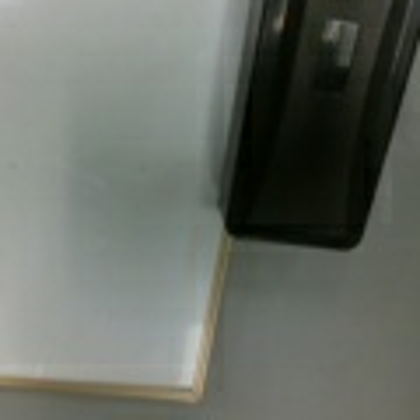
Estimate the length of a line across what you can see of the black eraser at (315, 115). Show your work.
Actual size ≈ 4.7 cm
Endpoints: (245, 100), (389, 132)
Size in pixels = √((389 − 245)² + (132 − 100)²) = 148 px
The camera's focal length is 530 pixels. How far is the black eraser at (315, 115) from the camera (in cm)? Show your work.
Distance from the camera = focal length × actual size / size in pixels = 530 × 4.7 / 148 = 16.8 cm
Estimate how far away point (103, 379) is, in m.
0.235
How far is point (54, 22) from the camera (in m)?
0.178
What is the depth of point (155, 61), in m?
0.183
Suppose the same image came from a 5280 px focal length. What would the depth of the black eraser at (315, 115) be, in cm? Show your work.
Distance from the camera = focal length × actual size / size in pixels = 5280 × 4.7 / 148 = 167.7 cm
